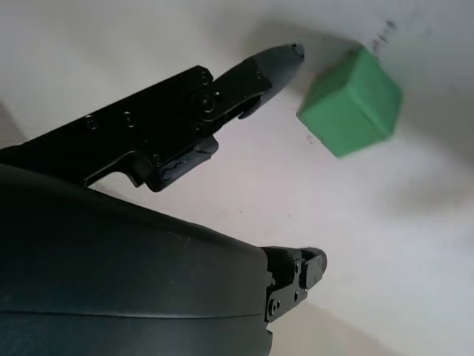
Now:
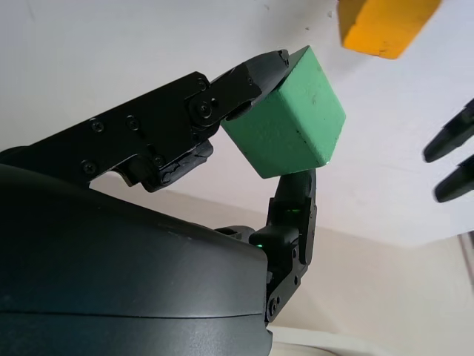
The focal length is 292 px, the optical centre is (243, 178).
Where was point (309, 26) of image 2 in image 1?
[455, 204]
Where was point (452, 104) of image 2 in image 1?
out of view
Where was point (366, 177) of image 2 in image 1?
out of view
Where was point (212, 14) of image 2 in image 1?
[345, 170]
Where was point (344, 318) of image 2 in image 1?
out of view
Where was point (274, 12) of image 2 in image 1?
[415, 184]
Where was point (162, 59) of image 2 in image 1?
[282, 187]
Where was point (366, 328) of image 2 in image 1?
out of view
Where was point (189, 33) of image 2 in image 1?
[315, 176]
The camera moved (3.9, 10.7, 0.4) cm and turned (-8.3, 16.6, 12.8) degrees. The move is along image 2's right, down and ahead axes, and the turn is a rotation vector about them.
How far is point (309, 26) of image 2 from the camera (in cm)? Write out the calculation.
Same point in image 1: (455, 204)
Lens distortion: small
With the camera's turn undone = (455, 204) rotated by (8.3, -16.6, -12.8) degrees = (343, 128)
Shift in y = 128 − 26 = 102 px
Pixels from centre = 128 − 178 = -50 px
Depth = (focal length × move down − pixels from centre × move ahead) / shift = (292 × 10.7 − (-50) × 0.4) / 102 = (3124.4 − (-20)) / 102 = 3144.4 / 102 = 30.8 cm
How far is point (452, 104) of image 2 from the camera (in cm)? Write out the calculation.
Same point in image 1: out of view, so can't triangulate
Depth ≈ 37.3 cm
